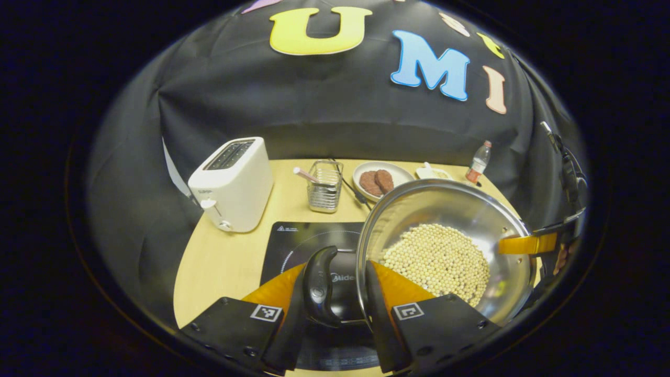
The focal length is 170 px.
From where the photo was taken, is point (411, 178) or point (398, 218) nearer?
point (398, 218)

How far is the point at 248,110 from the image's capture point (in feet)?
1.536

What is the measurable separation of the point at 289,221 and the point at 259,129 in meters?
0.395

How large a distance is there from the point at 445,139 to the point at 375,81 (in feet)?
1.347

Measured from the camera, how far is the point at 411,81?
426mm

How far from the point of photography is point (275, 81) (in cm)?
40.9

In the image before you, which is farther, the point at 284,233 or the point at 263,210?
the point at 263,210

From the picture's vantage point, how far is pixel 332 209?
42.2 cm

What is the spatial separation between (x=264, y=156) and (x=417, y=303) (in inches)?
18.05

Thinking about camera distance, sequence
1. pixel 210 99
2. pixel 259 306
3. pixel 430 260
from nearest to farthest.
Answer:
pixel 259 306, pixel 430 260, pixel 210 99

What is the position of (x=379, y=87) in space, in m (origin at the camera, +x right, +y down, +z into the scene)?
(0.151, -0.395, 0.448)

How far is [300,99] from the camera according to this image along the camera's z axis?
0.469 meters

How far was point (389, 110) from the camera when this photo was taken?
508 millimetres

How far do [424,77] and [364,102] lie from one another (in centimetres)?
27.6

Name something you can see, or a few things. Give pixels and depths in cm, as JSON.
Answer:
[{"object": "induction cooktop", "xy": [309, 242], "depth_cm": 29.7}]

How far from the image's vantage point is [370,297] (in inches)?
3.55

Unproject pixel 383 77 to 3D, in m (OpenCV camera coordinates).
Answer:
(0.164, -0.430, 0.423)

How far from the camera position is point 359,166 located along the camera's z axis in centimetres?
56.6
